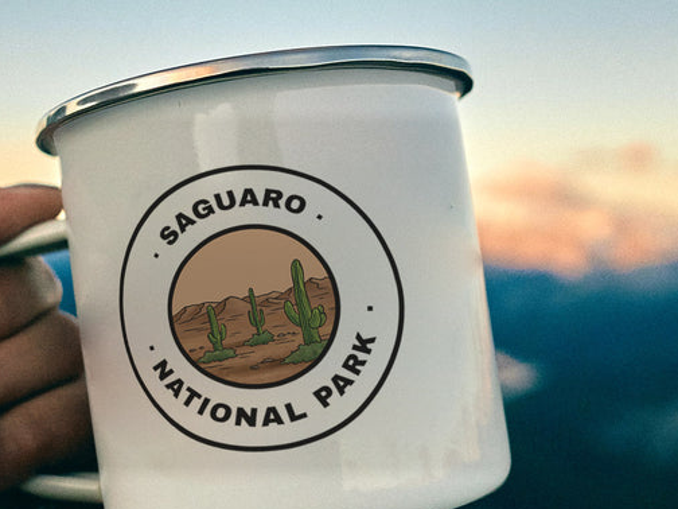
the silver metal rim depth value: 0.198 metres
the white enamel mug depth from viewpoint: 0.199 metres
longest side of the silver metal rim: 0.079 metres
